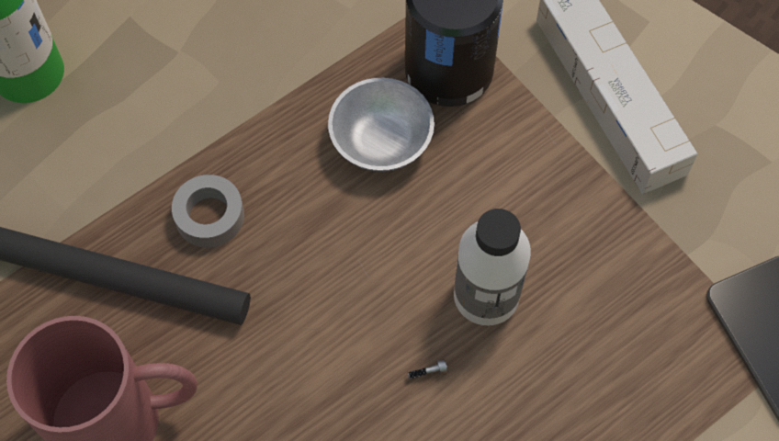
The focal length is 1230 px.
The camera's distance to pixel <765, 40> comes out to 75.0 inches.
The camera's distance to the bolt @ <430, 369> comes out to 35.8 inches.
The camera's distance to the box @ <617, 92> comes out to 38.5 inches.
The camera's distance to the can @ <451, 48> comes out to 36.7 inches.
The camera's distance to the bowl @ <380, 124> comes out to 39.5 inches.
